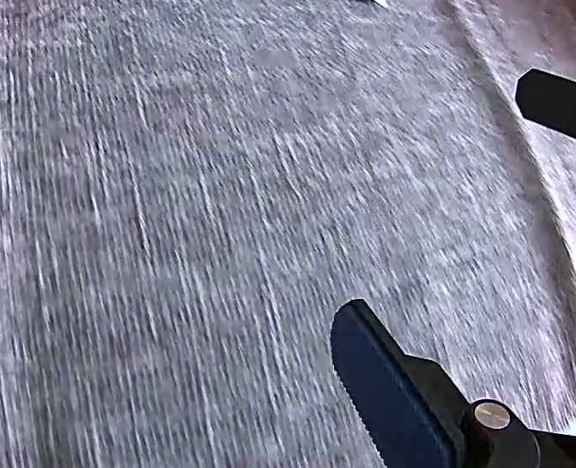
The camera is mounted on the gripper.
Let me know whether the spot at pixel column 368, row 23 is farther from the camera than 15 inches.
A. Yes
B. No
B. No
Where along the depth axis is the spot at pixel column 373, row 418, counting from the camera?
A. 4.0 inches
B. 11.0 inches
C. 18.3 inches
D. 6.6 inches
A. 4.0 inches
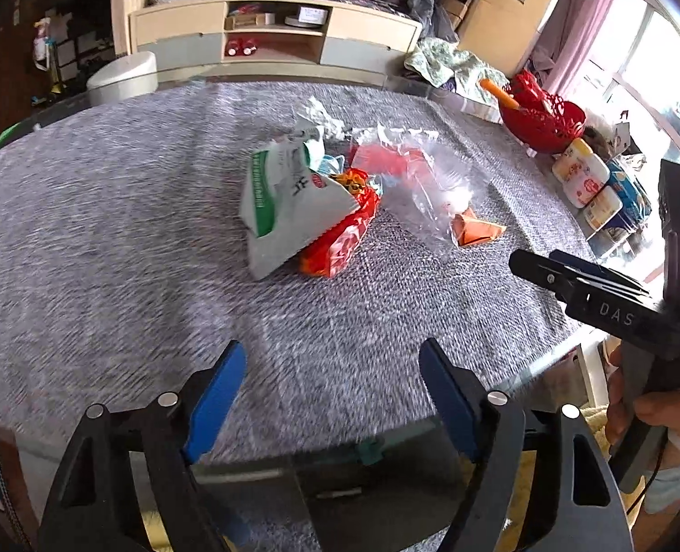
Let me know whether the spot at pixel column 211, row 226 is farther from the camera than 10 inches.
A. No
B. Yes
A. No
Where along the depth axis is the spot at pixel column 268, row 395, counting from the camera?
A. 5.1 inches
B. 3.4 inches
A. 5.1 inches
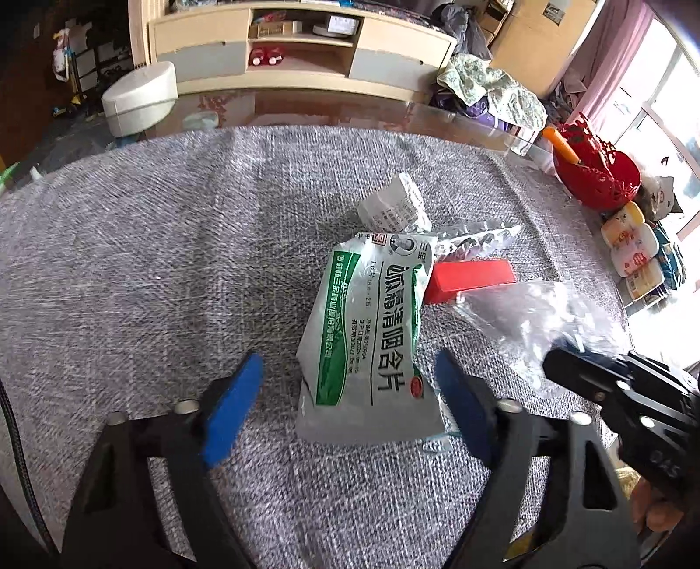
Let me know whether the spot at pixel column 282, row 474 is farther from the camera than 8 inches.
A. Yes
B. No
B. No
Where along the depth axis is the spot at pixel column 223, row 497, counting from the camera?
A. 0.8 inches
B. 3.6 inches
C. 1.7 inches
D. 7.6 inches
B. 3.6 inches
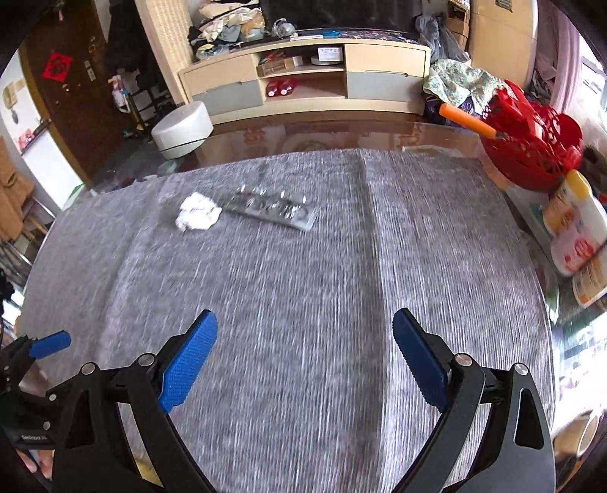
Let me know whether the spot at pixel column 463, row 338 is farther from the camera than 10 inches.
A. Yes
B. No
B. No
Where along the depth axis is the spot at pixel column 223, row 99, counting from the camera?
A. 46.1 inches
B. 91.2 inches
A. 46.1 inches
